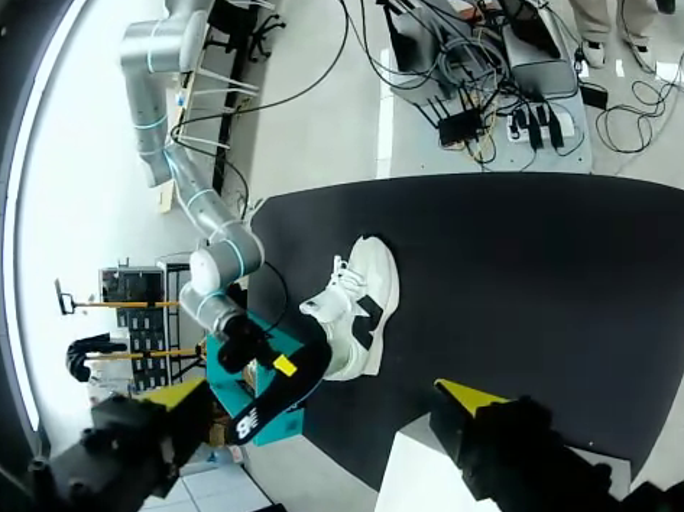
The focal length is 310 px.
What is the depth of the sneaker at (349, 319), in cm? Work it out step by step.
Physical span ≈ 23.4 cm
Edges: (349, 259), (349, 379)
Apparent span = 379 - 259 = 120 px
Depth = focal length * physical span / apparent span = 310 * 23.4 / 120 = 60.5 cm
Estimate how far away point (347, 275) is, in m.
0.56
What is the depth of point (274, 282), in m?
0.94
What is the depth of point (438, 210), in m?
0.50
